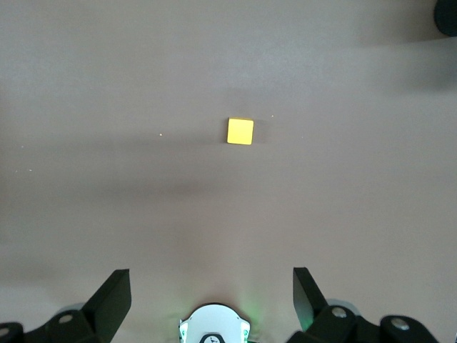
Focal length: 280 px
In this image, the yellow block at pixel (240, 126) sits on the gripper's right.
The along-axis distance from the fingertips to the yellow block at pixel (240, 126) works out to 41.7cm.
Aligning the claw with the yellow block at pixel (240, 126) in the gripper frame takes 3.5cm right and 10.6cm up.
